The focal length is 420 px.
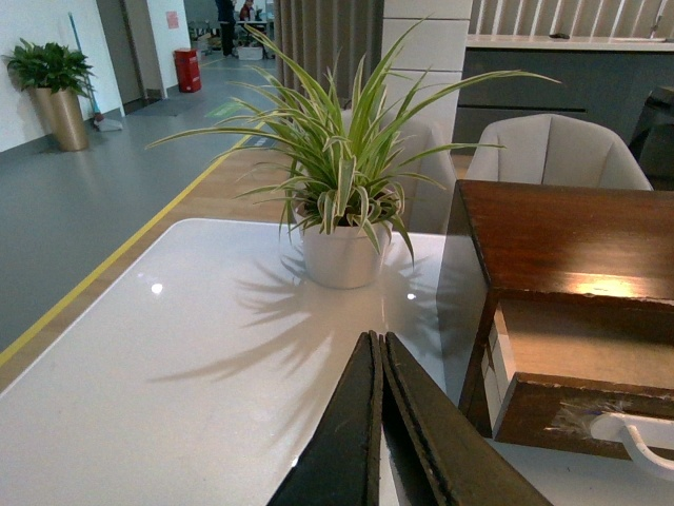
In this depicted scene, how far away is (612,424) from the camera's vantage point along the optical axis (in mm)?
307

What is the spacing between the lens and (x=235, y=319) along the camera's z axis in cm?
65.3

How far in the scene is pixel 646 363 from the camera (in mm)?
403

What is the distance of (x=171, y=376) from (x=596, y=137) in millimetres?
1130

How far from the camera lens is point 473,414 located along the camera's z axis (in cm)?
44.6

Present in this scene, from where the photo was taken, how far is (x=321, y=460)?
0.062 metres

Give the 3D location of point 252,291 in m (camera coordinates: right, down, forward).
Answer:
(-0.144, 0.056, 0.719)

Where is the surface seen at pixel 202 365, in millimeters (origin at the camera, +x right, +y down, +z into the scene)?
(-183, 145, 573)

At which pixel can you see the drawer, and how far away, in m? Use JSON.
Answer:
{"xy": [574, 405], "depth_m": 0.308}

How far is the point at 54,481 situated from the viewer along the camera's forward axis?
0.433 metres

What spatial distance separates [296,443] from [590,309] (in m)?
0.365

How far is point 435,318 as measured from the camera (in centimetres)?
66.2

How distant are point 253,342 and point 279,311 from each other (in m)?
0.077

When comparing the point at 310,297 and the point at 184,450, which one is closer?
the point at 184,450

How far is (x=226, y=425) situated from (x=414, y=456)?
0.473m

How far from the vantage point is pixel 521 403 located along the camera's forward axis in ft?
1.042

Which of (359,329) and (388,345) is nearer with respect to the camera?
(388,345)

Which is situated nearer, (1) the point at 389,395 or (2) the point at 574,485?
(1) the point at 389,395
